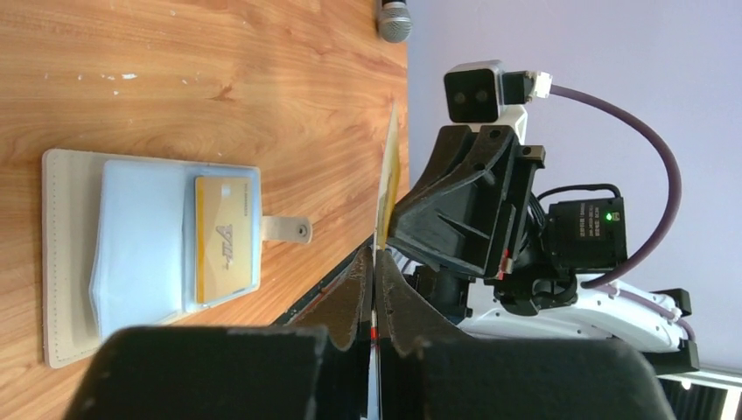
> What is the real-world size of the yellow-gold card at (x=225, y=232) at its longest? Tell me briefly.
The physical length of the yellow-gold card at (x=225, y=232) comes to roughly 0.086 metres.
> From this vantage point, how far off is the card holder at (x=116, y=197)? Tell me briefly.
The distance between the lens and the card holder at (x=116, y=197) is 0.185 metres.
